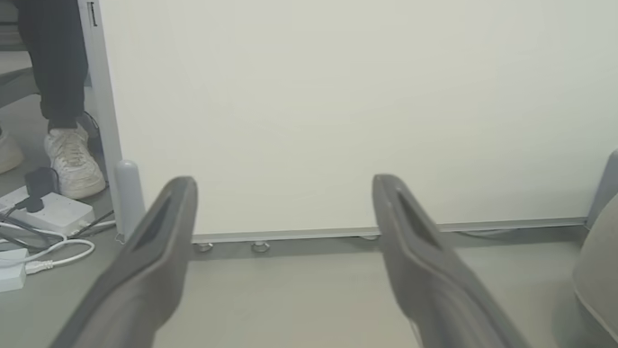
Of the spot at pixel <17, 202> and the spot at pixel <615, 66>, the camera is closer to the spot at pixel <615, 66>.
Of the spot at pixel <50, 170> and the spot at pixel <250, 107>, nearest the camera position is the spot at pixel <250, 107>.
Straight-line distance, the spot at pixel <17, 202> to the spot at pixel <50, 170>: 11.4 cm.
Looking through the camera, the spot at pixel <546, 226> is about 98.4 cm away.
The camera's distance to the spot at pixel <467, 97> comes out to 79.7 cm.
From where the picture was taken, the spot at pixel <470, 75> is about 77.6 cm away.
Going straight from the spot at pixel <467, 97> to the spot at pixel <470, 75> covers 4.2 cm.
